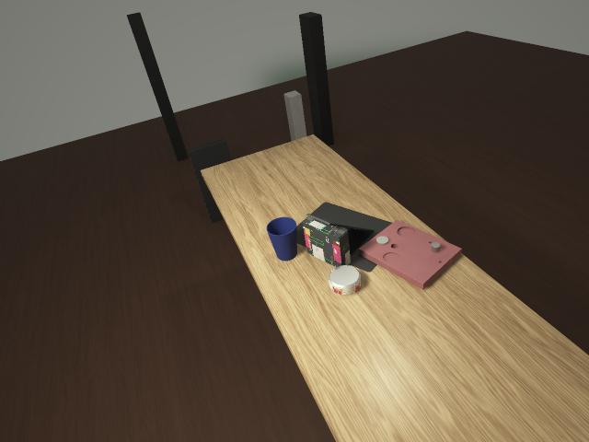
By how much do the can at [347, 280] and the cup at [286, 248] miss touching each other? 0.15 meters.
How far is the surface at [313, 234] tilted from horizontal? 90 degrees.
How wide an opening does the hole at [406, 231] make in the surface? 0.05 meters.
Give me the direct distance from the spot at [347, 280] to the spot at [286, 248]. 0.21 meters.
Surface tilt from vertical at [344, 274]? 90 degrees.
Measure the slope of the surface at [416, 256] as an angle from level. 0 degrees.
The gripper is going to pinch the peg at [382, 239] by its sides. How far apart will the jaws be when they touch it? 0.03 meters.
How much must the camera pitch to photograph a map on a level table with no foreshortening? 54 degrees.
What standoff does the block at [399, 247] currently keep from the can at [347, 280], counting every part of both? 0.07 meters.
